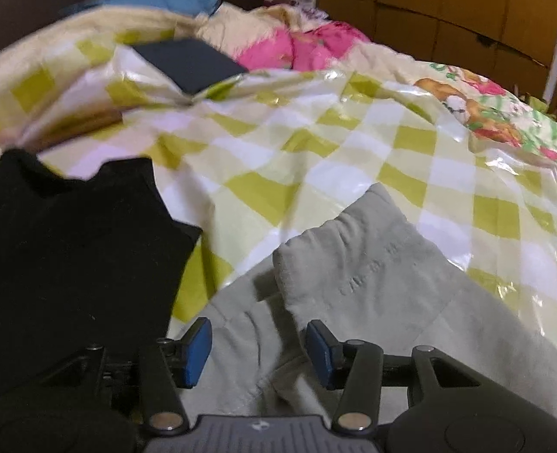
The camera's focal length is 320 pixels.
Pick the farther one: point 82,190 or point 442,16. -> point 442,16
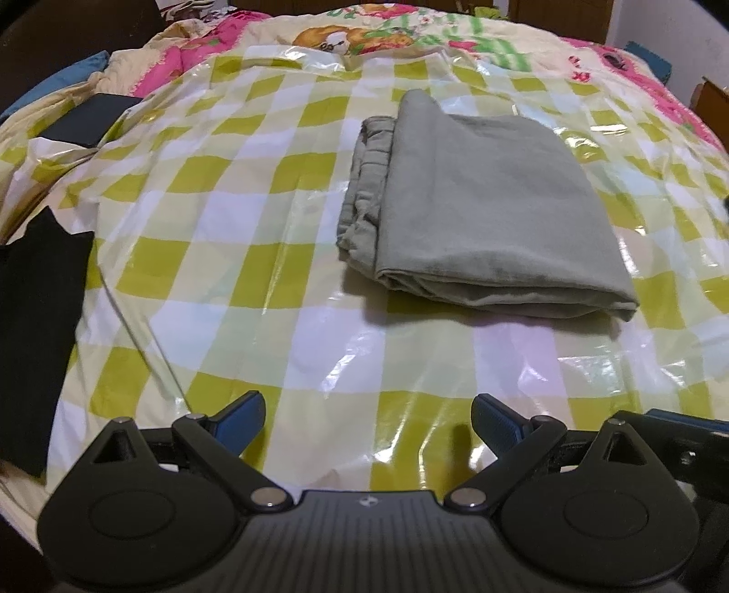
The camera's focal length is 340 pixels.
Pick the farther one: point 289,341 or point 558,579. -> point 289,341
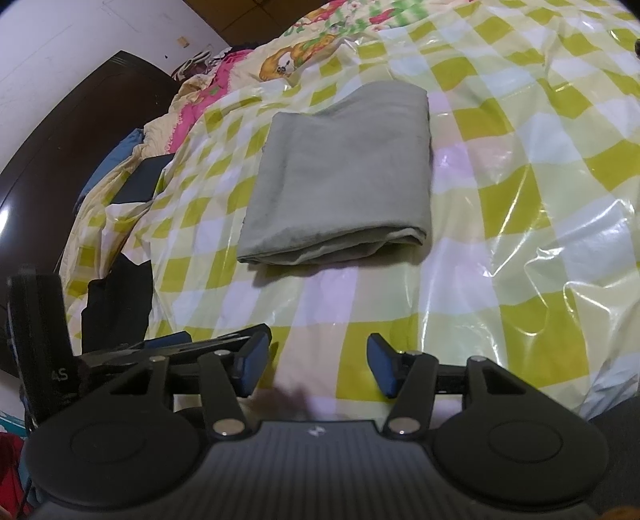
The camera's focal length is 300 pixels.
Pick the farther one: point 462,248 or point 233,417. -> point 462,248
